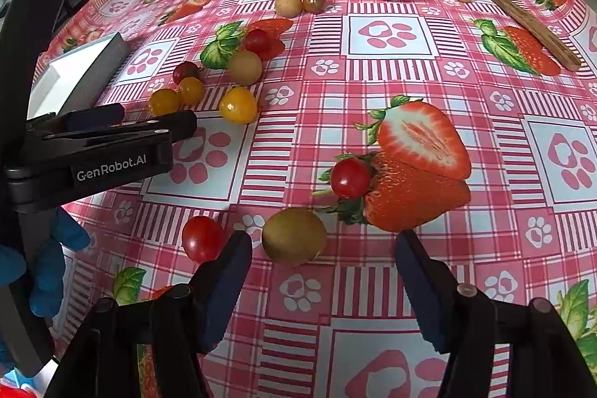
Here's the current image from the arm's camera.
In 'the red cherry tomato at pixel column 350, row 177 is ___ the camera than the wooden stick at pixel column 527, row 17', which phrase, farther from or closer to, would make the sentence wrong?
farther from

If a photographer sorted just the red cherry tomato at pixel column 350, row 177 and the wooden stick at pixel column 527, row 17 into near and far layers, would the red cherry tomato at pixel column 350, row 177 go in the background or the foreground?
the foreground

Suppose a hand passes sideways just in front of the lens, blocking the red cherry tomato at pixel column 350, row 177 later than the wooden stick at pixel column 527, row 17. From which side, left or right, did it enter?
right

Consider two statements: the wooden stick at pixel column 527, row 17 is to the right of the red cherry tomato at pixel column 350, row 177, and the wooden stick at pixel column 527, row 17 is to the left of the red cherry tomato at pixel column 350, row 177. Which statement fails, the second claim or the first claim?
the second claim

